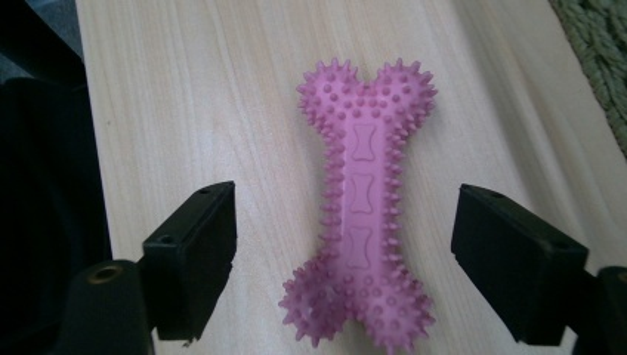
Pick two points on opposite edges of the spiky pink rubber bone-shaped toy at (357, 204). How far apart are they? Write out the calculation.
True size ≈ 9.4 cm
Edge pixels: (356, 318), (359, 81)
Apparent size = √((359 - 356)² + (318 - 81)²) = 237 px
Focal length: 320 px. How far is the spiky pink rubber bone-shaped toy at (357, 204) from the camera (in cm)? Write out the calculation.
Distance from the camera = focal length · true size / apparent size = 320 · 9.4 / 237 = 12.7 cm
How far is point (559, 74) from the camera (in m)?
0.15
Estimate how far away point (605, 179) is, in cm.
13.9
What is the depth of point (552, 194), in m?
0.14
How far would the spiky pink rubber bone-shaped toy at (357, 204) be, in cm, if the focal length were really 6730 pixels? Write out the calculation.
Distance from the camera = focal length · true size / apparent size = 6730 · 9.4 / 237 = 266.9 cm
